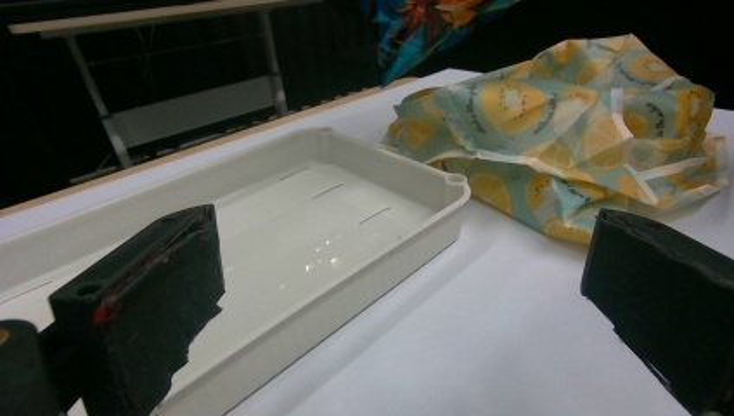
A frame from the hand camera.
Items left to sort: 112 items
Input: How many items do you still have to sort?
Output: I still have 112 items left to sort.
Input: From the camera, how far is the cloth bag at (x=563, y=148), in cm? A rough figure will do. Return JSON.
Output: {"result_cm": 27}
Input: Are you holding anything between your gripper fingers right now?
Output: No, nothing is gripped.
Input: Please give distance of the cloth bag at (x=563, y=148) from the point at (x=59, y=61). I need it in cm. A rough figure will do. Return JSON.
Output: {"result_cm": 177}
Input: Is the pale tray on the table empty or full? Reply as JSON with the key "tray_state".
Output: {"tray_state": "empty"}
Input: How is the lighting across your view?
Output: The tabletop is lit well enough to see clearly, while the background is very dark.
